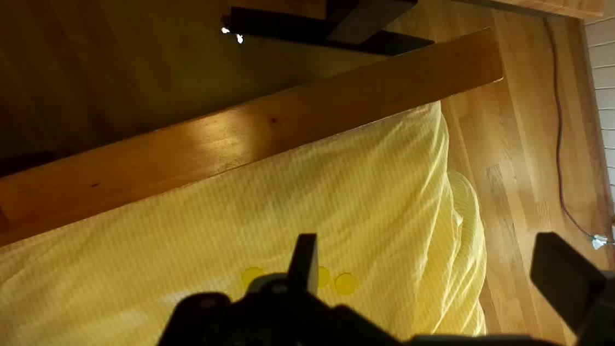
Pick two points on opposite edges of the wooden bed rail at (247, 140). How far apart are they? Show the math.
Actual span ≈ 6.9 cm
Endpoints: (236, 107), (254, 161)
Apparent span = √((254 - 236)² + (161 - 107)²) = 57 px
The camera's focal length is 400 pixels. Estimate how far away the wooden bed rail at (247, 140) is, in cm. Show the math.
Depth = focal length · actual span / apparent span = 400 · 6.9 / 57 = 48.4 cm
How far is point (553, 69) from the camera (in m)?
1.532
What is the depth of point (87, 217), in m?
0.477
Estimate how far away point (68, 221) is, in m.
0.472
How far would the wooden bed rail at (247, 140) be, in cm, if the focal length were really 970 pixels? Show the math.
Depth = focal length · actual span / apparent span = 970 · 6.9 / 57 = 117.4 cm
